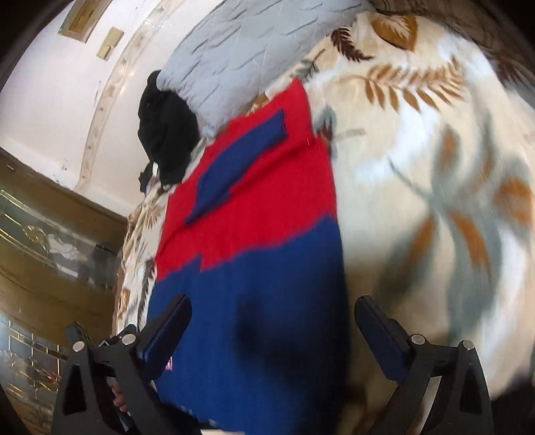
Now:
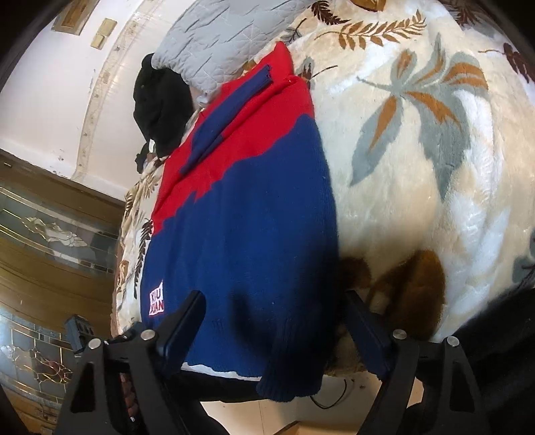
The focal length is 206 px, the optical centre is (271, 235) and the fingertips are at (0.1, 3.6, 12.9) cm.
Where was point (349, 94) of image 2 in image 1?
[381, 193]
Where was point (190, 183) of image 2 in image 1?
[195, 239]
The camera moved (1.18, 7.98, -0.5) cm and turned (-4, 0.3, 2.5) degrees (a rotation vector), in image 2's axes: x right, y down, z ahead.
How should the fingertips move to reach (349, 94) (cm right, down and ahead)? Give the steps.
In image 1: (381, 193)
Lens distortion: too large to triangulate
Estimated depth ≈ 14.3 cm
Right of the camera ≈ 7.0 cm
Down from the camera ≈ -12.6 cm
From the fingertips = (right, down, depth) - fingertips = (7.0, -12.6, 14.3) - (0.1, 3.6, 12.9) = (6.9, -16.2, 1.4) cm
Between the fingers? no
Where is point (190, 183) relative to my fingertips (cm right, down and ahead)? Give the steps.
In image 1: (195, 239)
Lens distortion: too large to triangulate
Estimated depth ≈ 32.3 cm
Right of the camera ≈ -13.7 cm
Down from the camera ≈ -8.9 cm
From the fingertips = (right, down, depth) - fingertips = (-13.7, -8.9, 32.3) - (0.1, 3.6, 12.9) = (-13.8, -12.5, 19.4) cm
Between the fingers? no
